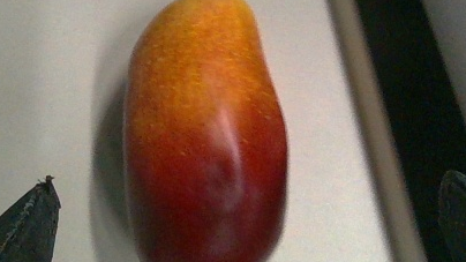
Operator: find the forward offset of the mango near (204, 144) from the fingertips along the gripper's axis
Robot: It's 40 millimeters.
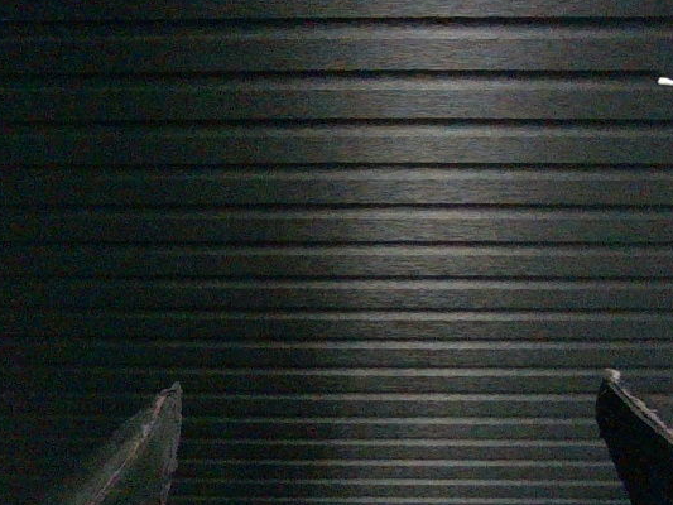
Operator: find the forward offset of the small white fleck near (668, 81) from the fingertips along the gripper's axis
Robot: It's 186 millimeters.
